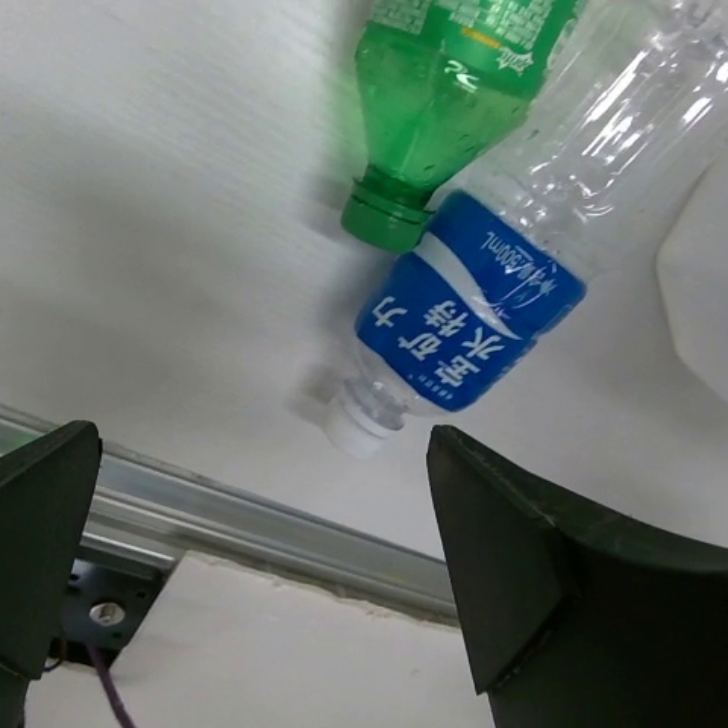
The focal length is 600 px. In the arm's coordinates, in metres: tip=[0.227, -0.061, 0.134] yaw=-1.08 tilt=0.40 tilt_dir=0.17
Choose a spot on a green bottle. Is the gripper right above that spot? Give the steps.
Green bottle: at (449, 69)
Where the gripper would land: (232, 268)
Error right in the picture ≈ 0.064 m
Error up in the picture ≈ 0.080 m
Picture right, in the arm's axes = (cos(yaw), sin(yaw)) = (cos(-1.08), sin(-1.08)) = (0.471, -0.882)
Picture up, in the arm's axes = (-sin(yaw), cos(yaw)) = (0.882, 0.471)
Move = error right × picture right + error up × picture up = 0.064 × (0.471, -0.882) + 0.080 × (0.882, 0.471) = (0.101, -0.019) m
Goal = tip + move = (0.227, -0.061) + (0.101, -0.019) = (0.328, -0.080) m
Distance to move = √(0.101² + (-0.019)²) = 0.103 m
Lined up (within 0.02 m)? 0.103 ≥ 0.02, so no
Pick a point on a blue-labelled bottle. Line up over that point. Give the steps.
Blue-labelled bottle: at (651, 87)
Where the gripper would land: (232, 268)
Error right in the picture ≈ 0.167 m
Error up in the picture ≈ 0.073 m
Picture right, in the arm's axes = (cos(yaw), sin(yaw)) = (cos(-1.08), sin(-1.08)) = (0.471, -0.882)
Picture up, in the arm's axes = (-sin(yaw), cos(yaw)) = (0.882, 0.471)
Move = error right × picture right + error up × picture up = 0.167 × (0.471, -0.882) + 0.073 × (0.882, 0.471) = (0.143, -0.113) m
Goal = tip + move = (0.227, -0.061) + (0.143, -0.113) = (0.370, -0.174) m
Distance to move = √(0.143² + (-0.113)²) = 0.182 m
Lined up before moving (within 0.02 m)? 0.182 ≥ 0.02, so no
